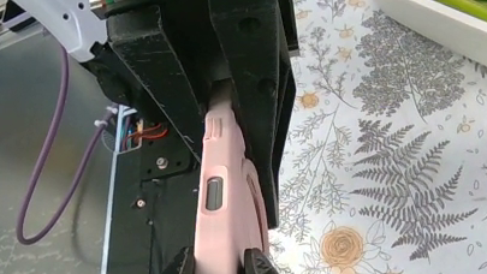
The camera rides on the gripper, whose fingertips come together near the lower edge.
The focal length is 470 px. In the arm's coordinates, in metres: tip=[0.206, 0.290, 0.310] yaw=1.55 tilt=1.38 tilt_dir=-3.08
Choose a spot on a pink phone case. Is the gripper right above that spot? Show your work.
Pink phone case: pixel (231, 227)
Spot straight below the gripper: (217, 261)
Gap right in the image ≈ 0.007 m
Gap up in the image ≈ 0.008 m
Image right, in the arm's axes = (cos(yaw), sin(yaw)) = (cos(1.55), sin(1.55)) = (0.021, 1.000)
Image up, in the arm's axes = (-sin(yaw), cos(yaw)) = (-1.000, 0.021)
Move = gap right × image right + gap up × image up = 0.007 × (0.021, 1.000) + 0.008 × (-1.000, 0.021) = (-0.008, 0.007) m
Target = tip + move = (0.206, 0.290) + (-0.008, 0.007) = (0.198, 0.297) m
Distance to move = √((-0.008)² + 0.007²) = 0.011 m
Lined up (within 0.02 m)? 0.011 < 0.02, so yes
